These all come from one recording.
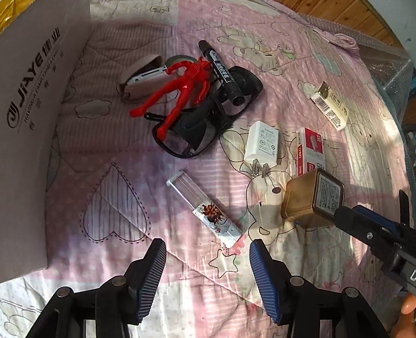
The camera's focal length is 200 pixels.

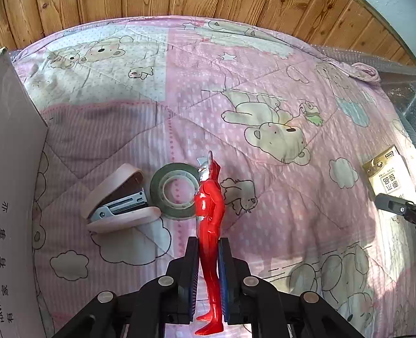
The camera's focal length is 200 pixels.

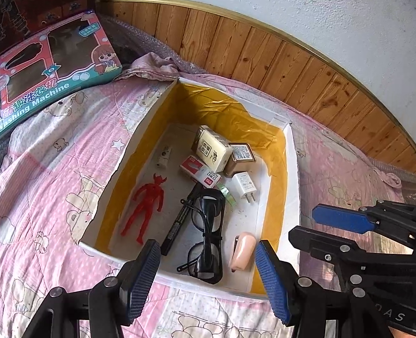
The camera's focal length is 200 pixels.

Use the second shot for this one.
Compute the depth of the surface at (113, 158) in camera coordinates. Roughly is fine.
Looking through the camera, the surface at (113, 158) is about 168 mm away.
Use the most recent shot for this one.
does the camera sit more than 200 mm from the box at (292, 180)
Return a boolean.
true
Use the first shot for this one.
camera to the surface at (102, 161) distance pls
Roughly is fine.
In camera coordinates, the surface at (102, 161) has a depth of 160 mm.
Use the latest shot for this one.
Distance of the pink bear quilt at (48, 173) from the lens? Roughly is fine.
Seen from the camera, the pink bear quilt at (48, 173) lies at a depth of 283 mm.
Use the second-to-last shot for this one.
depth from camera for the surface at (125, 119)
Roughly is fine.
Relative to the camera, the surface at (125, 119) sits at a depth of 190 mm.
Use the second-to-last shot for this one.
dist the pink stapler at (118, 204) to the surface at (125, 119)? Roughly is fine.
The estimated distance from the surface at (125, 119) to the pink stapler at (118, 204) is 99 mm.
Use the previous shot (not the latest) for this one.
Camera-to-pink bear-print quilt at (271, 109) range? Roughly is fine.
From where the picture was taken, the pink bear-print quilt at (271, 109) is about 237 mm away.
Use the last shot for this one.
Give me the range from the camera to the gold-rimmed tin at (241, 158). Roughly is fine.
From the lens, the gold-rimmed tin at (241, 158) is about 348 mm away.
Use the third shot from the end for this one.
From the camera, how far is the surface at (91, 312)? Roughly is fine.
The surface at (91, 312) lies at roughly 54 mm from the camera.
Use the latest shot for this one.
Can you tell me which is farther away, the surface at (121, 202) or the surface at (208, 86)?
Looking at the surface at (121, 202) and the surface at (208, 86), the one further back is the surface at (208, 86).
